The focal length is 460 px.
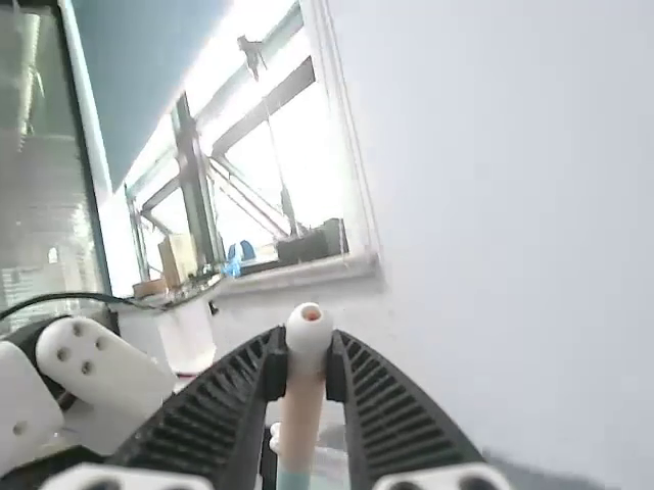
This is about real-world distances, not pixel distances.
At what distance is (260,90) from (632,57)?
33.28 inches

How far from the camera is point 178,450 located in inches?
3.20

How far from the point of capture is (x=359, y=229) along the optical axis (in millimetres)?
730

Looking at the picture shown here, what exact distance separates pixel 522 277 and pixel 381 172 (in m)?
0.256

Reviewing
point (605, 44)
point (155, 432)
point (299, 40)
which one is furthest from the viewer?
point (299, 40)

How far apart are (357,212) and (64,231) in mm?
2356

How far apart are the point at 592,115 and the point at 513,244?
0.156 meters

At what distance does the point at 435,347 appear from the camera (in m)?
0.648

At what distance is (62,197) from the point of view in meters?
2.542

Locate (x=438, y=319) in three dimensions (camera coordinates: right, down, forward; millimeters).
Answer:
(141, 101, 633)

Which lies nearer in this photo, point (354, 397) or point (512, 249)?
point (354, 397)

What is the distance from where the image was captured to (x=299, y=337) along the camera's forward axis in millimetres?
118

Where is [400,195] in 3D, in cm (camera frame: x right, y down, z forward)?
(9.1, -7.2, 65.5)

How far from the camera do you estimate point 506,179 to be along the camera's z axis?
0.520 m

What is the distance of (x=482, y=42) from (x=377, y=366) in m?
0.506

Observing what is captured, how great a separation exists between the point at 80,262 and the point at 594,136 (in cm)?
267.9

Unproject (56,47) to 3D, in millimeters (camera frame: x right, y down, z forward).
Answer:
(-1560, -1109, 2572)

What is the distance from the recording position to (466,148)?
55.6cm

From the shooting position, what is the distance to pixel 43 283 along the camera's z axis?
247.3 centimetres

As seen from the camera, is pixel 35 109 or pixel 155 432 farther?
pixel 35 109

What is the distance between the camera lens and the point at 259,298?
104.3 cm

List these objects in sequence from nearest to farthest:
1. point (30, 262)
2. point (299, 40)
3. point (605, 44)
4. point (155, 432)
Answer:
point (155, 432), point (605, 44), point (299, 40), point (30, 262)

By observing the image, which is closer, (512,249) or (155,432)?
(155,432)
